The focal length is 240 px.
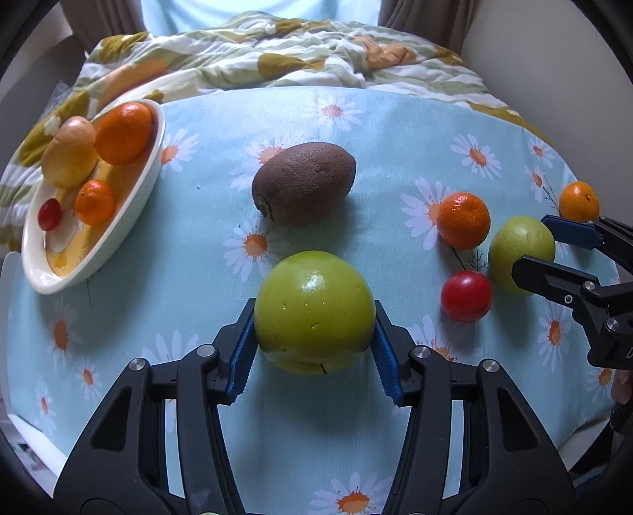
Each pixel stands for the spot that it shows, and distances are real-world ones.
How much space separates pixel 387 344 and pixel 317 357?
0.027 m

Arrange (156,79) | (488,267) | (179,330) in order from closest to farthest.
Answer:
(179,330) → (488,267) → (156,79)

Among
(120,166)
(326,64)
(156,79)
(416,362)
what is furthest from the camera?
(156,79)

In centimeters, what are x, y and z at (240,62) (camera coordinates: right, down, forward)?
(-19.4, -46.9, 48.7)

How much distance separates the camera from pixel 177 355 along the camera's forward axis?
0.116 meters

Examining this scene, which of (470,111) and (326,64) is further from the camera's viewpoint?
(326,64)

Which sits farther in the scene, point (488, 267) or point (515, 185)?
point (515, 185)

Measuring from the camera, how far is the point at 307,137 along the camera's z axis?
183mm

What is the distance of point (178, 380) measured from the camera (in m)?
0.058

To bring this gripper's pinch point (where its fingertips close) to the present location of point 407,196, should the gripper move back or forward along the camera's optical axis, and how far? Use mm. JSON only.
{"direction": "forward", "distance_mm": 33}

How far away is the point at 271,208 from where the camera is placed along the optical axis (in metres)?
0.130

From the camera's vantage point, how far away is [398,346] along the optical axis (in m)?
0.080

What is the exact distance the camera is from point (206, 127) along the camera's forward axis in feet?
0.622

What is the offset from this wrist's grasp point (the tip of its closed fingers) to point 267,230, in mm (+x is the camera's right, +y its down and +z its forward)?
(-29, -42, 19)

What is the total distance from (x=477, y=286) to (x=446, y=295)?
19mm

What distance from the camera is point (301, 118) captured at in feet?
0.635

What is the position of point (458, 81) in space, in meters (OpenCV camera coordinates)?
(0.455, -0.508, 0.545)

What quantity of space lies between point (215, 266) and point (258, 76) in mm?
567

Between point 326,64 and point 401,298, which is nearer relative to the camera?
point 401,298

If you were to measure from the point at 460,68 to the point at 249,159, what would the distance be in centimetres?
93.6

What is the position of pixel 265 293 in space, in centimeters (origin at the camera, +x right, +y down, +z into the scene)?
(-1.9, 1.9, 8.9)

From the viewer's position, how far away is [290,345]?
0.079 meters

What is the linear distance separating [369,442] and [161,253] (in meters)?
0.175

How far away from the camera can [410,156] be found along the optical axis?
18.0 centimetres

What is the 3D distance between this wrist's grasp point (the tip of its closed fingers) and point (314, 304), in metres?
0.051

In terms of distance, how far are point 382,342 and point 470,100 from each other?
715 millimetres

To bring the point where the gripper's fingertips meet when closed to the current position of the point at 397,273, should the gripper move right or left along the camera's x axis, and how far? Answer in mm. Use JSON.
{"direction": "right", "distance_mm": 50}
